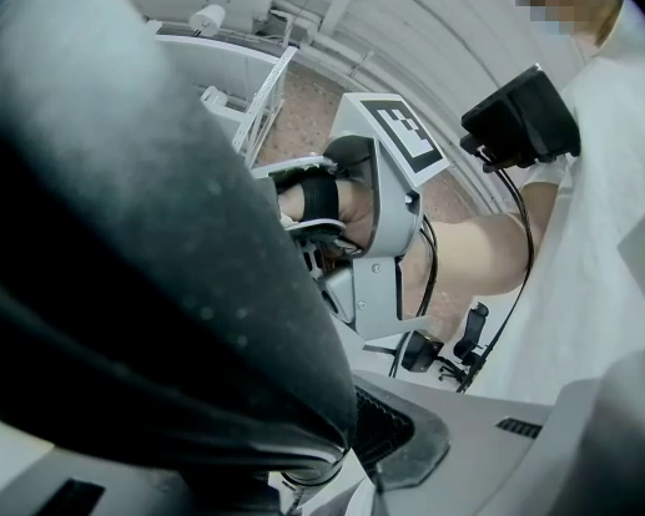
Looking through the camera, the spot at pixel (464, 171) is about 7 feet away.
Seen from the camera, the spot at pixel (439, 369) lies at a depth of 8 feet.
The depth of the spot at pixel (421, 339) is 7 feet.
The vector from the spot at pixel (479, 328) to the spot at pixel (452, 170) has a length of 8 feet.
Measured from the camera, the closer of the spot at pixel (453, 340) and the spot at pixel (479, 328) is the spot at pixel (479, 328).
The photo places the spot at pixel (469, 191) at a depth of 8 feet.
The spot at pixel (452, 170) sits 8 feet from the camera.
